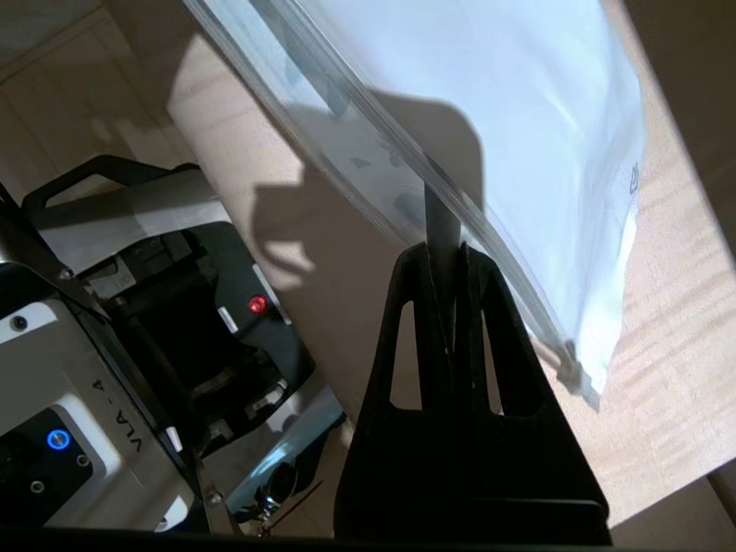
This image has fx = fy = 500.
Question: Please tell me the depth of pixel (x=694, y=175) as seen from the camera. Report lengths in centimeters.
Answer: approximately 22.8 cm

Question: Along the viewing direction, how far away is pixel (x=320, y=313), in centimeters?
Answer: approximately 23.6 cm

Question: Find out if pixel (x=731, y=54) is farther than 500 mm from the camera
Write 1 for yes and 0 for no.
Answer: 0

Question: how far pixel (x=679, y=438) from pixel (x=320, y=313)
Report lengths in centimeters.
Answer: approximately 19.6 cm

